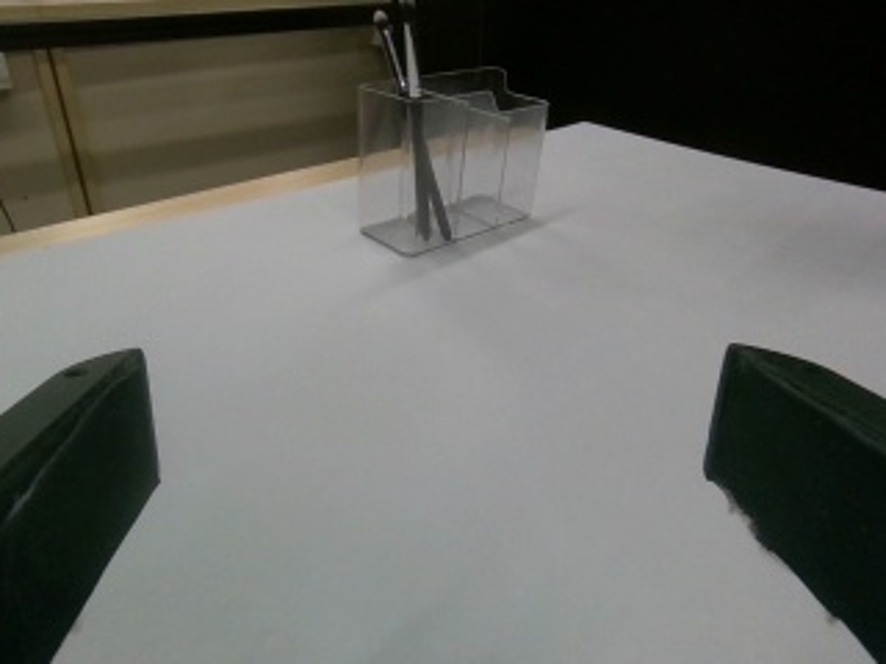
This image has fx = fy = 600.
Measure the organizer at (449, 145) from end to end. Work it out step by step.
Physical size ≈ 12.4 cm
Edge pixels: (452, 73), (452, 242)
Size in the image = 242 − 73 = 169 px
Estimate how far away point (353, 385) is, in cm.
28.3
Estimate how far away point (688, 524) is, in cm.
21.8
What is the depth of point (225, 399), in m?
0.274
